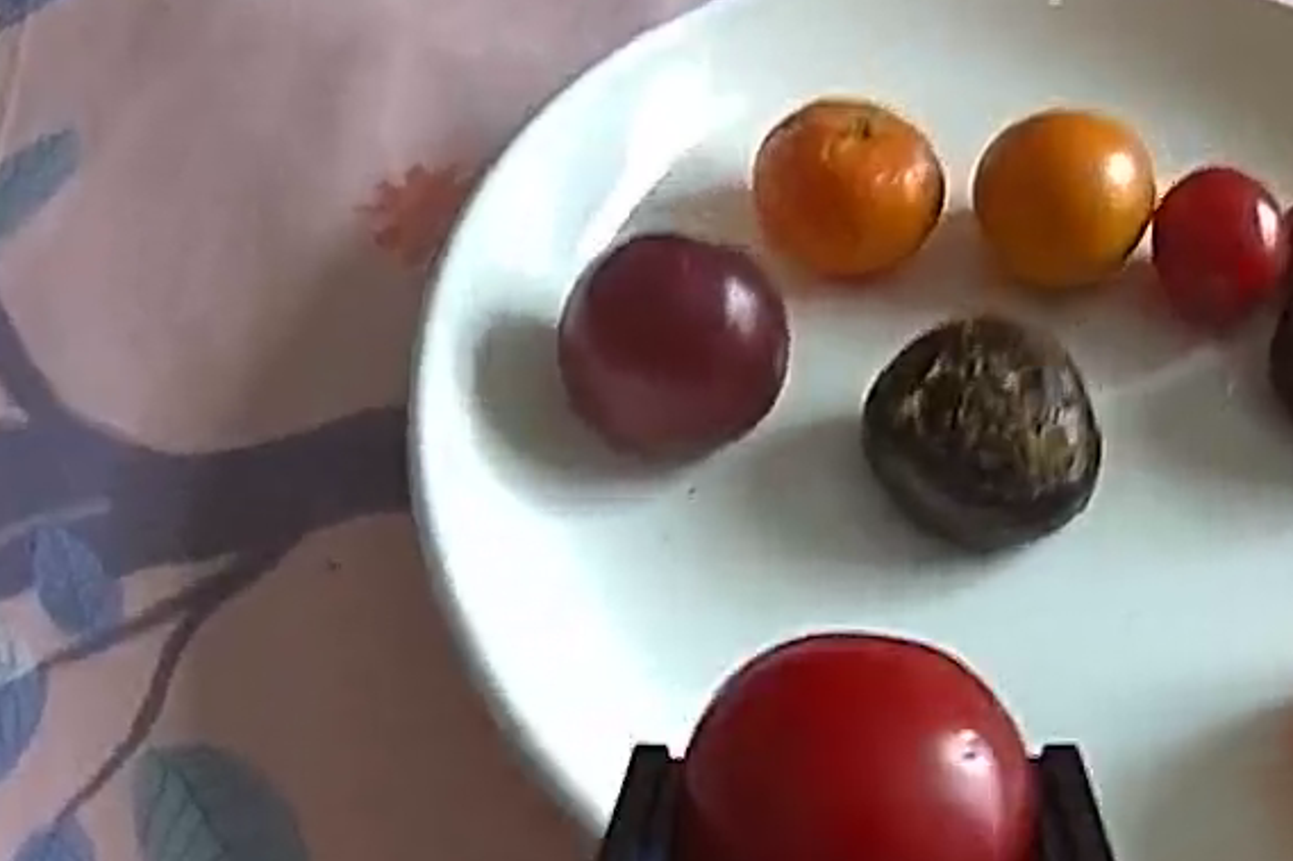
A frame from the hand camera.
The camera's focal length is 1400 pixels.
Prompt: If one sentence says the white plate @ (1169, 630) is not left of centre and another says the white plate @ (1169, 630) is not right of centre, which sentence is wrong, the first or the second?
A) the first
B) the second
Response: B)

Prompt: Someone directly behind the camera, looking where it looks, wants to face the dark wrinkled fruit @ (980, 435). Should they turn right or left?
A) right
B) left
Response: A)

